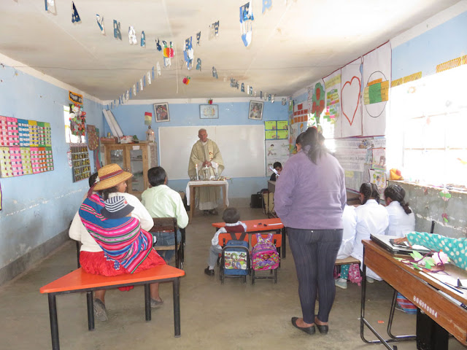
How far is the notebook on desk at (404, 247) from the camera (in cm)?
201.8
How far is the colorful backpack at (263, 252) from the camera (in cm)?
336.9
